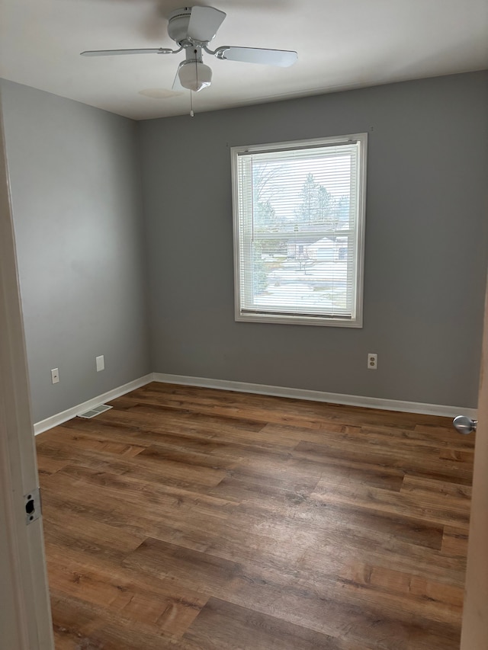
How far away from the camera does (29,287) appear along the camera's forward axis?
3426mm

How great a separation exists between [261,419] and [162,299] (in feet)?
5.42

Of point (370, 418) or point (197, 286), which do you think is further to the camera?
point (197, 286)

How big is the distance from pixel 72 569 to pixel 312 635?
41.7 inches

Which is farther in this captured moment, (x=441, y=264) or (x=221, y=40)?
(x=441, y=264)

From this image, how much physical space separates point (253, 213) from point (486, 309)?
337 cm

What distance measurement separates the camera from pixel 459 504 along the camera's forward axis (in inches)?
97.5

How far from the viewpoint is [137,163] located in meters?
4.50

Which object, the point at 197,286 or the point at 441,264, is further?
the point at 197,286

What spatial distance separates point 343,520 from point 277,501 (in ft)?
1.20

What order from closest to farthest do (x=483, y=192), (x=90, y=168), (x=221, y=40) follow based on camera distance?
1. (x=221, y=40)
2. (x=483, y=192)
3. (x=90, y=168)

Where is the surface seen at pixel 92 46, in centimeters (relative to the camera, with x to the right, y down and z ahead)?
(-87, -160, 272)

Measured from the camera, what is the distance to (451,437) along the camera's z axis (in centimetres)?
329

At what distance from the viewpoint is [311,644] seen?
64.9 inches

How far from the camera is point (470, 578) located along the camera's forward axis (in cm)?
98

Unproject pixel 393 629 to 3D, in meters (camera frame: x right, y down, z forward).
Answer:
(0.54, 1.10, 1.70)

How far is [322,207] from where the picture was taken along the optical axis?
3.86 m

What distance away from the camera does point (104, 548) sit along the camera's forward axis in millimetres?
2195

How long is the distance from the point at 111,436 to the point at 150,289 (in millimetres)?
1693

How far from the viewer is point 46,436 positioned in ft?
11.5

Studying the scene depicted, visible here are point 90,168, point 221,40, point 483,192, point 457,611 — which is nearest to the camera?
point 457,611

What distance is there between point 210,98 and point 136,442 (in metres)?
2.72

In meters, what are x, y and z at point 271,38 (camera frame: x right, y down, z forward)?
(0.15, -1.64, 2.70)
